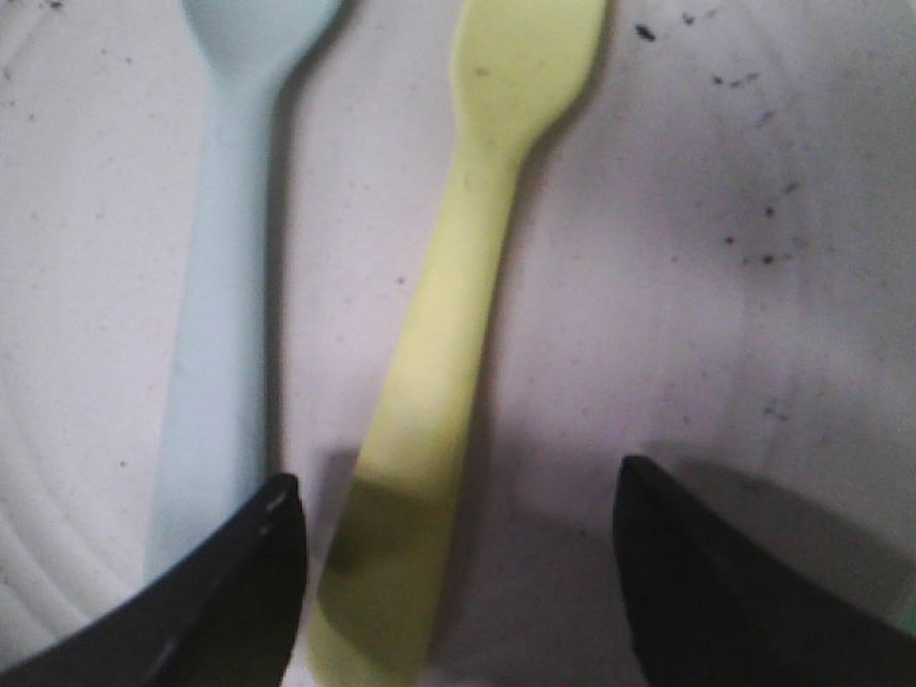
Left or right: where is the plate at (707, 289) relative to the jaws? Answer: right
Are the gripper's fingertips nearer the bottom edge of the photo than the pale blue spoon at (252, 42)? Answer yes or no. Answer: yes
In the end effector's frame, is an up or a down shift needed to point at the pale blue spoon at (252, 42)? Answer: up
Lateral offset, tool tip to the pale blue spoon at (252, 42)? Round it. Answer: left: 4 centimetres
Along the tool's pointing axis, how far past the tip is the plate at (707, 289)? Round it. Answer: 2 centimetres
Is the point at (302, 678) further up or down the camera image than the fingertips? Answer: down
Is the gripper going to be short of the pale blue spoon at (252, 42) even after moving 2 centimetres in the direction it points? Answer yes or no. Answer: yes
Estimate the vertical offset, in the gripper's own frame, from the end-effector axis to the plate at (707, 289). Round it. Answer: up: 3 centimetres
